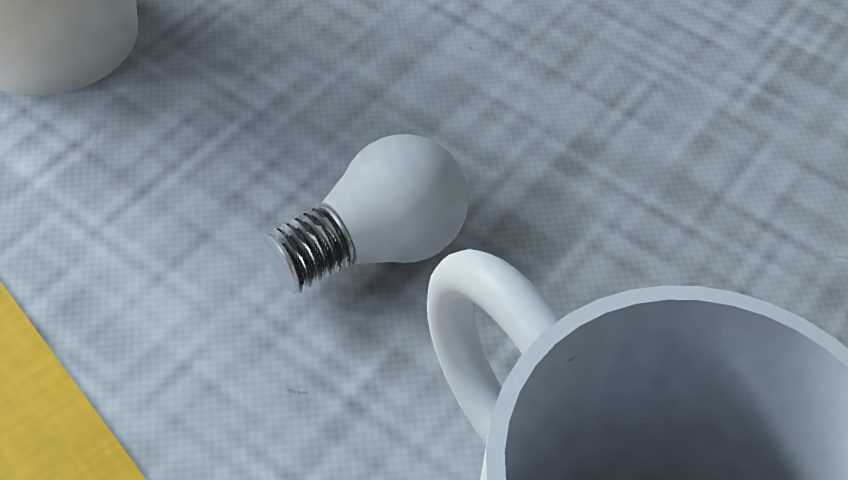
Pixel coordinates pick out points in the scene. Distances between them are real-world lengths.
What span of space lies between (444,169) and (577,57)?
8.6 centimetres

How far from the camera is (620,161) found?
0.325 m

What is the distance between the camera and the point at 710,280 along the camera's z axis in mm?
302

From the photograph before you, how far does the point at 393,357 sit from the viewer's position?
285mm

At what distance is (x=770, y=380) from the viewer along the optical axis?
0.214 metres

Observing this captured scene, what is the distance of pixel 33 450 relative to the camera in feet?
0.872

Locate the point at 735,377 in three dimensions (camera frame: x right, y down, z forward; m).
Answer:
(0.059, 0.026, 0.219)

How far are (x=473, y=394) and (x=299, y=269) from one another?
5.5 centimetres

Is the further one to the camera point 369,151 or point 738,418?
point 369,151

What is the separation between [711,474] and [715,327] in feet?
0.172

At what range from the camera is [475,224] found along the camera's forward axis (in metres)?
0.310

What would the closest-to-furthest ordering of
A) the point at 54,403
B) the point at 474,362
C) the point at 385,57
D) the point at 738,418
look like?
the point at 738,418 → the point at 474,362 → the point at 54,403 → the point at 385,57

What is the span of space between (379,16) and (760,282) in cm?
14.0

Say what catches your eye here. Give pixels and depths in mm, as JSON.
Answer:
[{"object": "bulb", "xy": [375, 213], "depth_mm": 279}]

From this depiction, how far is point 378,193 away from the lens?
0.279 m

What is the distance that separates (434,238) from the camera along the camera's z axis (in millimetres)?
284

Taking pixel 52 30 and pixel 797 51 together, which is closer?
pixel 52 30

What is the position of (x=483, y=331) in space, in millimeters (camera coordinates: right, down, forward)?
(15, 23, 290)
